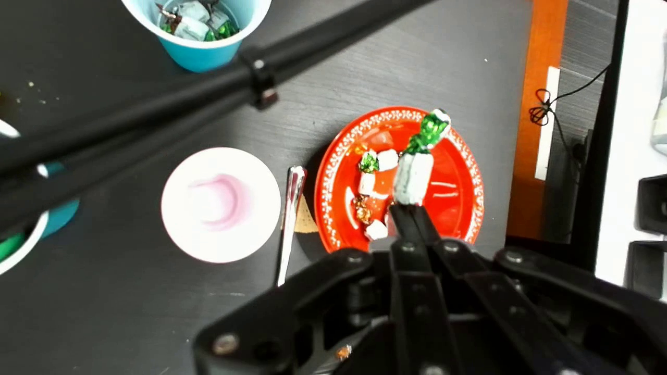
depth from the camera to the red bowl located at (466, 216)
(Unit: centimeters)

40.5 centimeters

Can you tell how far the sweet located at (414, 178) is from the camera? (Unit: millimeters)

165 millimeters

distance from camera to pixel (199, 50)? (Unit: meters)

0.260 meters

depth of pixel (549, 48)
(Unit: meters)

1.485 meters

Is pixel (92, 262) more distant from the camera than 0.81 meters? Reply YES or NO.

NO

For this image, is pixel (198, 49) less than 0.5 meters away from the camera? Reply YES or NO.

YES

